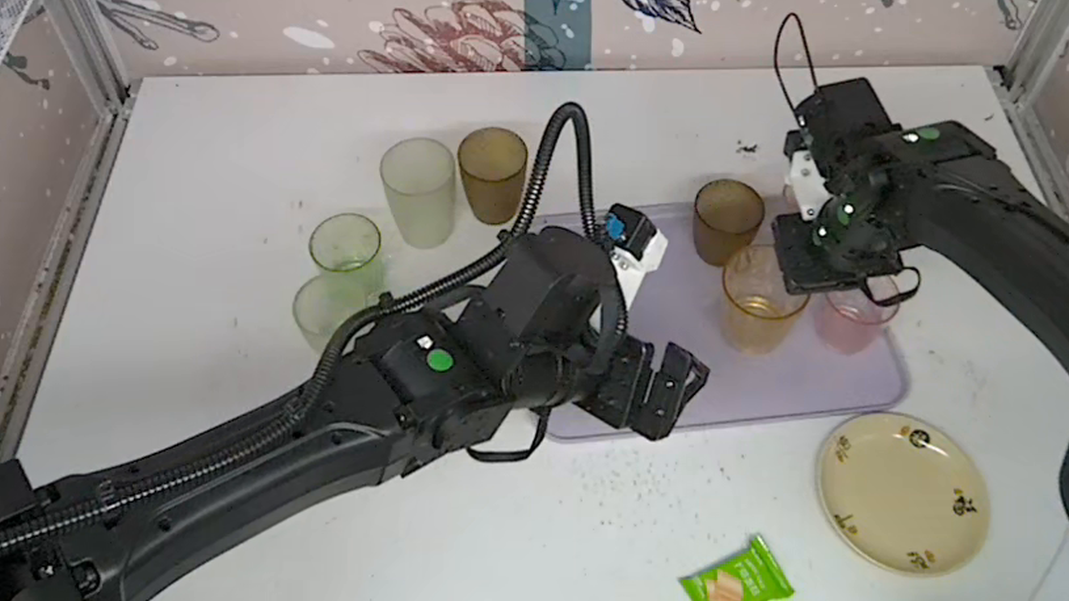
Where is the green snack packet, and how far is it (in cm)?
(748, 581), 82.2 cm
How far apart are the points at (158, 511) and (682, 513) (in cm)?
55.9
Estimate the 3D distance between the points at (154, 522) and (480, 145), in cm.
66.5
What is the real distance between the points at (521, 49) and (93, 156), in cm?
56.4
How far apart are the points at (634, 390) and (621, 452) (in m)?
0.28
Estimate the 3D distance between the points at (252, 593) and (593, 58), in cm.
73.9
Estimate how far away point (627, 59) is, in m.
1.25
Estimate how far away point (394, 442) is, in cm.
51.2
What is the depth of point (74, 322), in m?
1.02
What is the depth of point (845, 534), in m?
0.85
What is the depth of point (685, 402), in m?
0.70
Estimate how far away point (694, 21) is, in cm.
121.7
